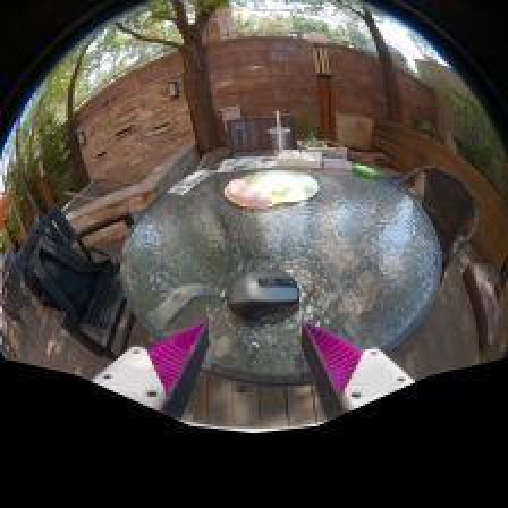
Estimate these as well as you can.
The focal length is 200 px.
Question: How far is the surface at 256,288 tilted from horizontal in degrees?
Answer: Approximately 16°.

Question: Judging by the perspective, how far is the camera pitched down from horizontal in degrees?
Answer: Approximately 43°.

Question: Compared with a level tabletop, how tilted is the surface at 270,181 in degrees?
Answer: Approximately 1°.

